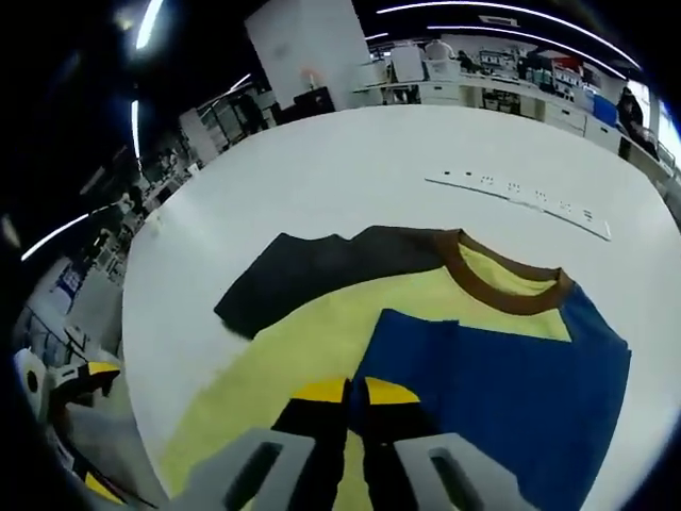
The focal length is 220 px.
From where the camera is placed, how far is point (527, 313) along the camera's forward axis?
0.459 feet

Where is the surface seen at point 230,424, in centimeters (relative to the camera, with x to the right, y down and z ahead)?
(-10.8, 13.5, 14.6)

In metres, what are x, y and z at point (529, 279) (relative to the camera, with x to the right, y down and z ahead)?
(0.162, 0.005, 0.157)

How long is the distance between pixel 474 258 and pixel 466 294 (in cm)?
3.9

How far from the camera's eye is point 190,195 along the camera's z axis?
73.4 centimetres

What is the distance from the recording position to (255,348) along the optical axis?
0.185 m

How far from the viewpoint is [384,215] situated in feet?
0.881

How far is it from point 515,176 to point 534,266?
191mm

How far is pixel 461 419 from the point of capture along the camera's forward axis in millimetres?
112

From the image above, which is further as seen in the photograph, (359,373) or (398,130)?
(398,130)

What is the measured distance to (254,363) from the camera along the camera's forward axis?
0.178m

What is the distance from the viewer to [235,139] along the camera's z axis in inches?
162.31

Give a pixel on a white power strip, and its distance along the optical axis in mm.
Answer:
(521, 195), 228 mm

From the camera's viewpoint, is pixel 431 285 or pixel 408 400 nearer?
pixel 408 400

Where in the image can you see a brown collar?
(500, 282)

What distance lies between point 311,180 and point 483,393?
0.412 metres

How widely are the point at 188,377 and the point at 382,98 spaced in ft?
8.921

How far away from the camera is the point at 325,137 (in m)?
0.586

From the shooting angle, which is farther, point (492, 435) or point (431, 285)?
point (431, 285)
